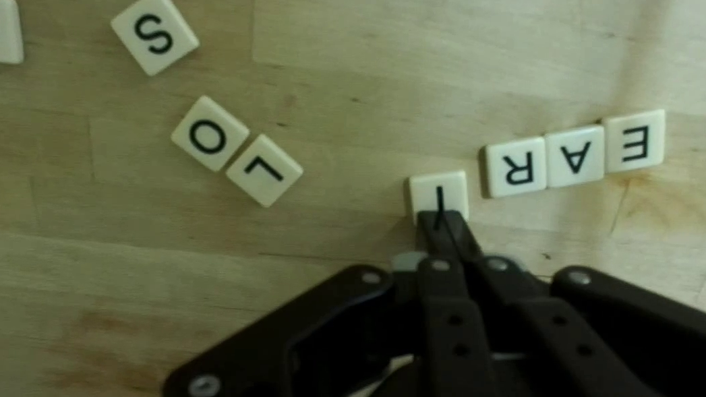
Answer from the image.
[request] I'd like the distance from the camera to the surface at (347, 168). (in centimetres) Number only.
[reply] 16.6
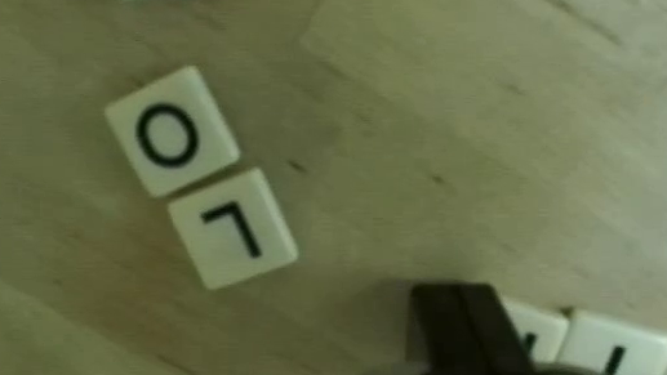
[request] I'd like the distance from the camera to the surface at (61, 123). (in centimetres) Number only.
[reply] 17.2
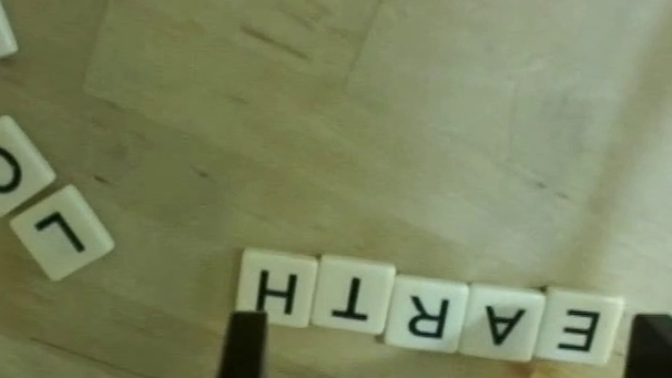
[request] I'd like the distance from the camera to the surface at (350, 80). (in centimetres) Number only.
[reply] 18.7
